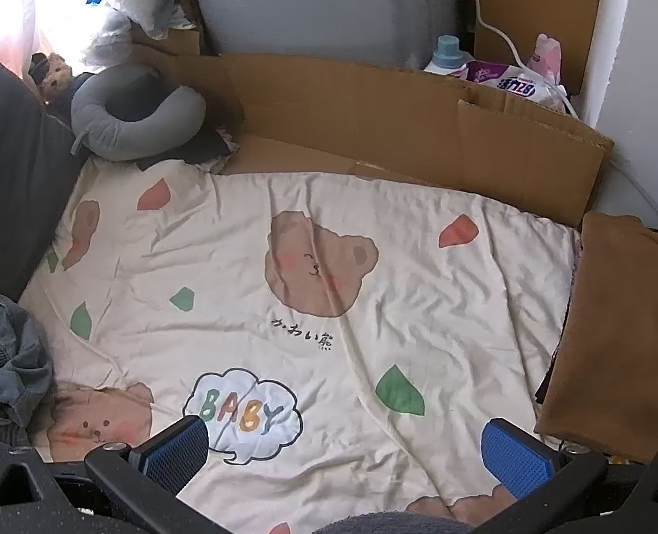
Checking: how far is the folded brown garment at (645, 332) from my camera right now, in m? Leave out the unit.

0.447

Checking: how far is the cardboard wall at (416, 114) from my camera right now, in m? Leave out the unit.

0.712

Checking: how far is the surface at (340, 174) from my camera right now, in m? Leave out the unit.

0.839

